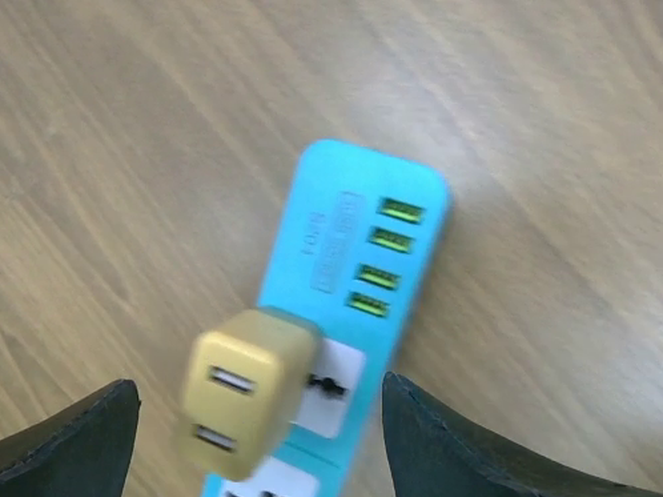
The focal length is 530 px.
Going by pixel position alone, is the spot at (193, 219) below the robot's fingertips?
no
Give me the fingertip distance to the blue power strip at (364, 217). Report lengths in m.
0.063 metres
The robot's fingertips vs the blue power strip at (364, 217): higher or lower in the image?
lower
